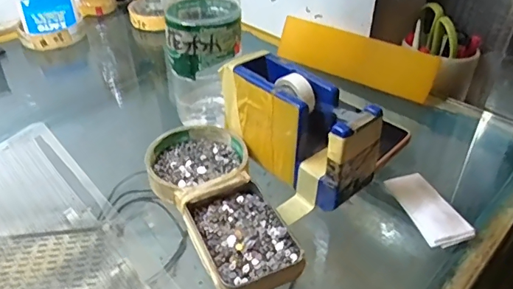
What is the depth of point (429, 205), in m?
0.343
